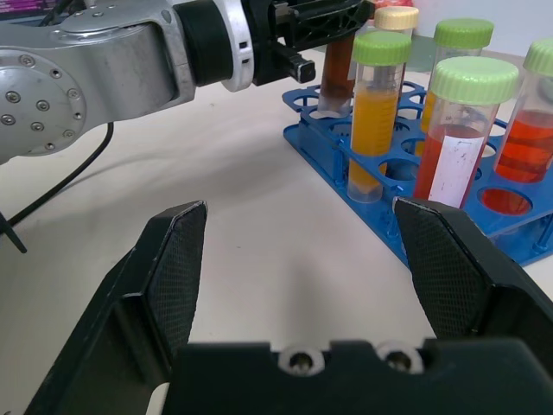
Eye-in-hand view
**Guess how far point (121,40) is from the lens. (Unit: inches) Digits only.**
6.4

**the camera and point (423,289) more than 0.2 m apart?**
No

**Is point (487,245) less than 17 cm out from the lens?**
Yes

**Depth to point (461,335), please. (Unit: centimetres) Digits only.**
6.9

